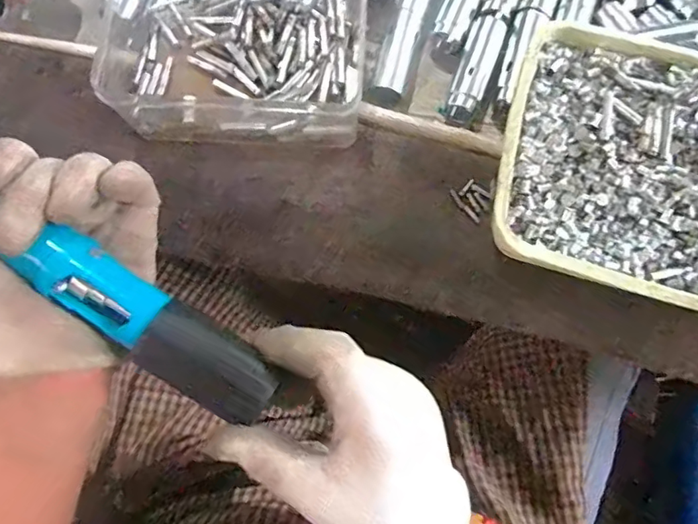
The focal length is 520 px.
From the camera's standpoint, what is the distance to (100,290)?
0.236 m

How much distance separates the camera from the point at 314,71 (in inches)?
12.22

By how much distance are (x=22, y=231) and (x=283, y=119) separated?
0.149 m

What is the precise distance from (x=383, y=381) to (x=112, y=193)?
0.507 feet

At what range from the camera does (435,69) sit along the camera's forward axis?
351 millimetres

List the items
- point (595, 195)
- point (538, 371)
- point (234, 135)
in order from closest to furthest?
point (595, 195)
point (234, 135)
point (538, 371)

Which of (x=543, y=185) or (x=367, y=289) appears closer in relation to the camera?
(x=543, y=185)

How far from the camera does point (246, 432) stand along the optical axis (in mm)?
231

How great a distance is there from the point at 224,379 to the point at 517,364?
0.318 meters

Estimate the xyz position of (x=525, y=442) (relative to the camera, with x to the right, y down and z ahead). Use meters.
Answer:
(0.149, 0.151, 0.441)

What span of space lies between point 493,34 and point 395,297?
0.616 ft

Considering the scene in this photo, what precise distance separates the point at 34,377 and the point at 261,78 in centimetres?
20.0

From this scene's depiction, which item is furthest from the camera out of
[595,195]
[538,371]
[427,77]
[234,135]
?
[538,371]

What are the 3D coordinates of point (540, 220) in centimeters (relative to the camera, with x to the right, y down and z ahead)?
(10.1, -2.2, 27.3)

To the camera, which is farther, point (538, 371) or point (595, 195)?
point (538, 371)

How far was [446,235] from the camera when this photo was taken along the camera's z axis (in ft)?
1.021

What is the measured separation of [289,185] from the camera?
0.316 m

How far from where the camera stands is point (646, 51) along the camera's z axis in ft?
0.937

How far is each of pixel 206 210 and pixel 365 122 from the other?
0.372ft

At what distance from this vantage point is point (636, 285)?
264 millimetres

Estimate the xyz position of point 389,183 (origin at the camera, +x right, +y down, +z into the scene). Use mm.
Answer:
(25, -49, 317)

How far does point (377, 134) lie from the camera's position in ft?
1.047

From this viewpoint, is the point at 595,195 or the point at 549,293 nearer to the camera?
the point at 595,195
